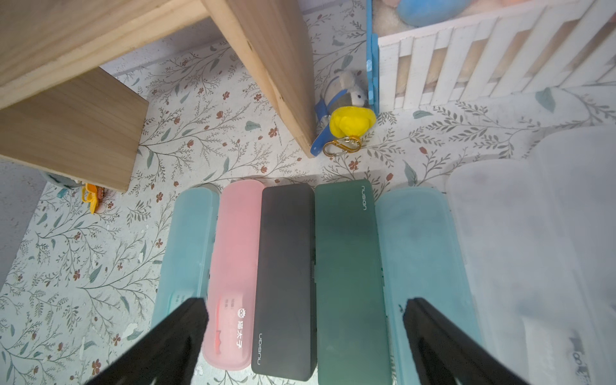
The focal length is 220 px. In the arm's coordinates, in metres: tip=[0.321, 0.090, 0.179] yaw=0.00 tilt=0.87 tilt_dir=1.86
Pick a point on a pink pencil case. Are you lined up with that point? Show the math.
Pink pencil case: pixel (233, 267)
Spot straight below the gripper: (350, 291)
Offset right in the image ~ -0.157 m
Offset up in the image ~ 0.024 m
Image right, in the arm's axes = (cos(yaw), sin(yaw)) = (cos(0.00), sin(0.00)) = (1.000, 0.000)
Image up, in the arm's axes = (-sin(yaw), cos(yaw)) = (0.000, 1.000)
Move = offset right * image right + offset up * image up = -0.157 * (1.000, 0.000) + 0.024 * (0.000, 1.000) = (-0.157, 0.024) m
New position = tip + move = (0.321, 0.090) + (-0.157, 0.024) = (0.164, 0.114) m
Length of the move = sqrt((-0.157)**2 + 0.024**2) = 0.159 m
Lined up (within 0.02 m)? 0.159 >= 0.02, so no
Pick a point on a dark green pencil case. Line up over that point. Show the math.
Dark green pencil case: pixel (348, 276)
Spot straight below the gripper: (350, 291)
Offset right in the image ~ -0.001 m
Offset up in the image ~ 0.014 m
Image right, in the arm's axes = (cos(yaw), sin(yaw)) = (cos(0.00), sin(0.00)) = (1.000, 0.000)
Image up, in the arm's axes = (-sin(yaw), cos(yaw)) = (0.000, 1.000)
Move = offset right * image right + offset up * image up = -0.001 * (1.000, 0.000) + 0.014 * (0.000, 1.000) = (-0.001, 0.014) m
New position = tip + move = (0.321, 0.090) + (-0.001, 0.014) = (0.320, 0.104) m
Length of the move = sqrt((-0.001)**2 + 0.014**2) = 0.014 m
Already lined up (within 0.02 m)? 0.014 < 0.02, so yes
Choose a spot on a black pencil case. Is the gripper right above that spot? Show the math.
Black pencil case: pixel (283, 279)
Spot straight below the gripper: (350, 291)
Offset right in the image ~ -0.075 m
Offset up in the image ~ 0.010 m
Image right, in the arm's axes = (cos(yaw), sin(yaw)) = (cos(0.00), sin(0.00)) = (1.000, 0.000)
Image up, in the arm's axes = (-sin(yaw), cos(yaw)) = (0.000, 1.000)
Move = offset right * image right + offset up * image up = -0.075 * (1.000, 0.000) + 0.010 * (0.000, 1.000) = (-0.075, 0.010) m
New position = tip + move = (0.321, 0.090) + (-0.075, 0.010) = (0.246, 0.100) m
Length of the move = sqrt((-0.075)**2 + 0.010**2) = 0.076 m
Lined up (within 0.02 m)? 0.076 >= 0.02, so no
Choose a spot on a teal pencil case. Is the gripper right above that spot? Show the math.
Teal pencil case: pixel (187, 250)
Spot straight below the gripper: (350, 291)
Offset right in the image ~ -0.238 m
Offset up in the image ~ 0.045 m
Image right, in the arm's axes = (cos(yaw), sin(yaw)) = (cos(0.00), sin(0.00)) = (1.000, 0.000)
Image up, in the arm's axes = (-sin(yaw), cos(yaw)) = (0.000, 1.000)
Move = offset right * image right + offset up * image up = -0.238 * (1.000, 0.000) + 0.045 * (0.000, 1.000) = (-0.238, 0.045) m
New position = tip + move = (0.321, 0.090) + (-0.238, 0.045) = (0.083, 0.135) m
Length of the move = sqrt((-0.238)**2 + 0.045**2) = 0.242 m
Lined up (within 0.02 m)? 0.242 >= 0.02, so no
